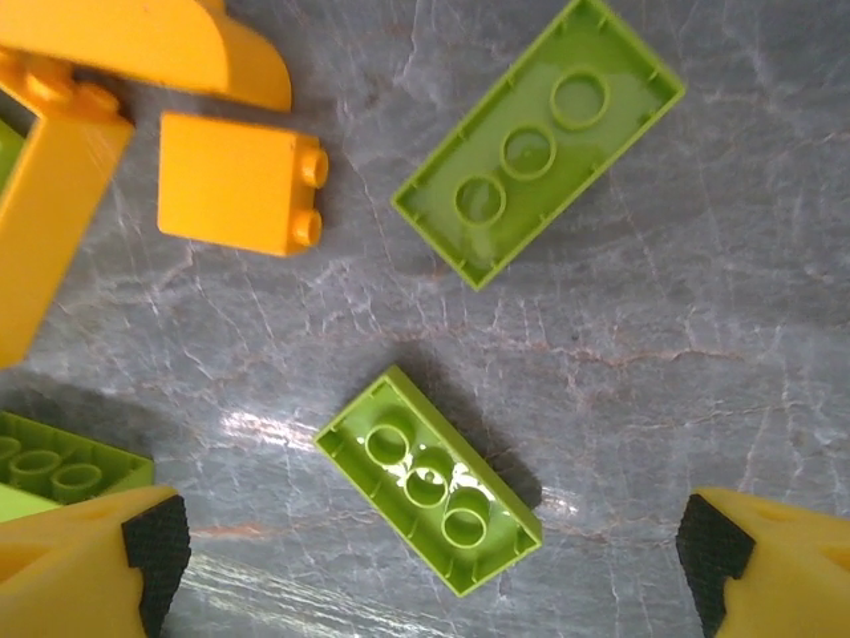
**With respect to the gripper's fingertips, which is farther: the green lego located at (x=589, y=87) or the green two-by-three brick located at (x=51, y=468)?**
the green two-by-three brick

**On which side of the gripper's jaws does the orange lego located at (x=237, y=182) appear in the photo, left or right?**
left

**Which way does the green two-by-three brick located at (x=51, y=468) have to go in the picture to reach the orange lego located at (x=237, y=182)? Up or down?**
up

